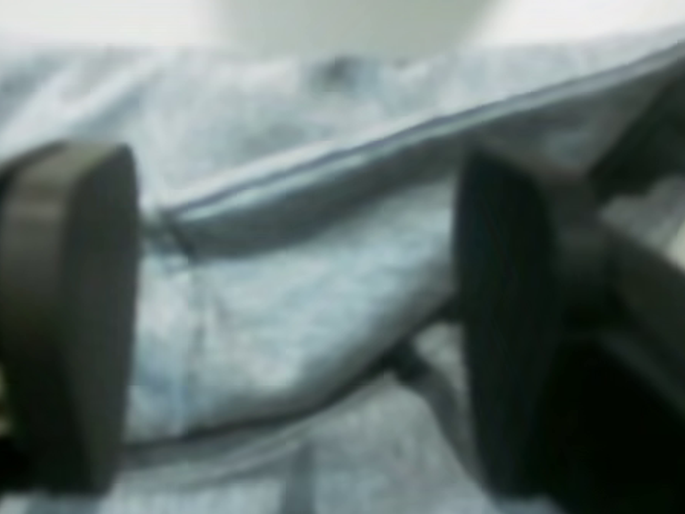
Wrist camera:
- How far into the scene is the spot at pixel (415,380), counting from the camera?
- 192 mm.
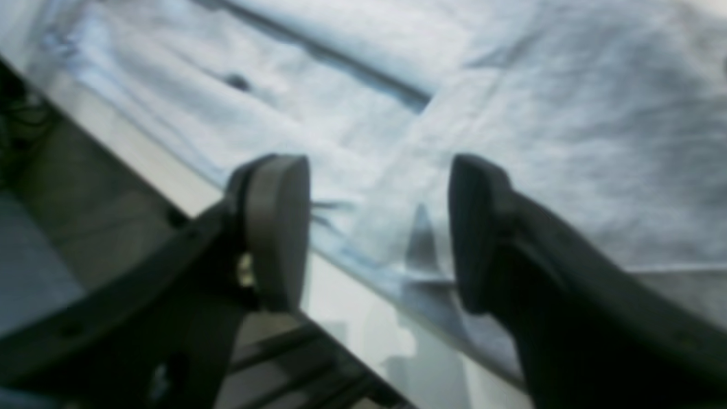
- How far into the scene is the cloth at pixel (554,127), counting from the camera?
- 133 mm.
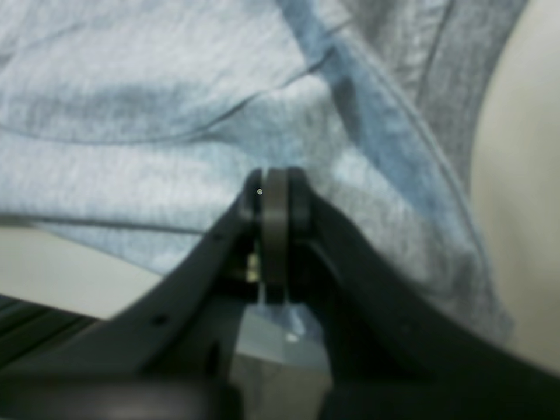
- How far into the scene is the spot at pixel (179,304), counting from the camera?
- 63 mm.
